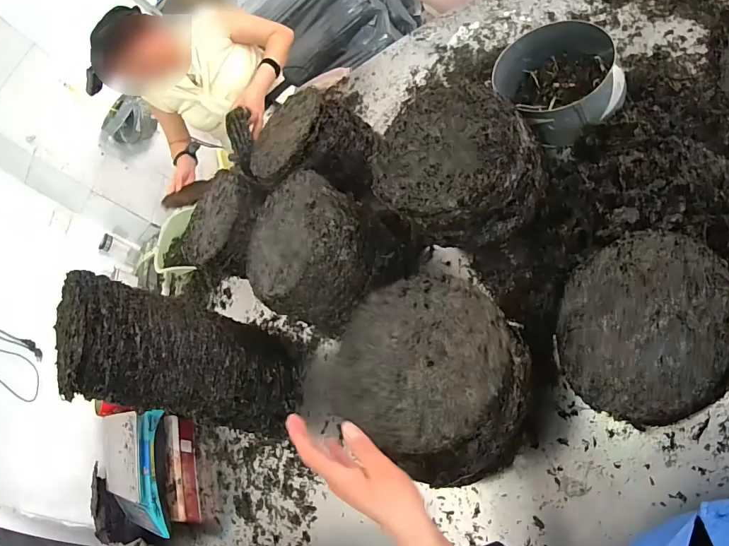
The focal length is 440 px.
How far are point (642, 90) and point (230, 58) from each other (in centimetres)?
107.2

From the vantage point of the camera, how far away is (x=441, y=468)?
1.373ft

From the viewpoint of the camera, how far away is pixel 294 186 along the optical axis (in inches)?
25.90

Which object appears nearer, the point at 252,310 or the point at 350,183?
the point at 350,183

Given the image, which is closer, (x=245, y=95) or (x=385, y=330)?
(x=385, y=330)

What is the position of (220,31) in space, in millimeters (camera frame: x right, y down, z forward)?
(-465, -656, 1073)

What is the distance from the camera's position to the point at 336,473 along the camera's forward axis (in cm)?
36.1

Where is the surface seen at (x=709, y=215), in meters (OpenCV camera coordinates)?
(0.384, -0.064, 0.377)

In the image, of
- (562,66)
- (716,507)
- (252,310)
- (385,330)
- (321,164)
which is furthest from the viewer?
(252,310)

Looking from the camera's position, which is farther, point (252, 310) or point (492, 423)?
point (252, 310)

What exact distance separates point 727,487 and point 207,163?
7.476 feet

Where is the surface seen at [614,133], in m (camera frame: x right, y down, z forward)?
(0.330, -0.194, 0.500)

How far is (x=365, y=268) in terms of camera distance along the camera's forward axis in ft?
2.08

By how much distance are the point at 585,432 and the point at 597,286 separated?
0.588ft

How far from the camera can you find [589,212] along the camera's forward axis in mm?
475

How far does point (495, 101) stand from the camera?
0.50 metres

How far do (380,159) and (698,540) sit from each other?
0.56 m

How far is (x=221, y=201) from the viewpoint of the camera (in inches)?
33.73

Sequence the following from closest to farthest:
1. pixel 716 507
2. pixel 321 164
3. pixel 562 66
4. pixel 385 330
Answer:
1. pixel 716 507
2. pixel 385 330
3. pixel 562 66
4. pixel 321 164

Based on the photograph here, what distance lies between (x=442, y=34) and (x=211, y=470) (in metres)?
1.18

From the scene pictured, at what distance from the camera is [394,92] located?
0.92 meters

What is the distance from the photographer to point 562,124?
0.55 meters

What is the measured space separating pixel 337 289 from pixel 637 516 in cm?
48.5
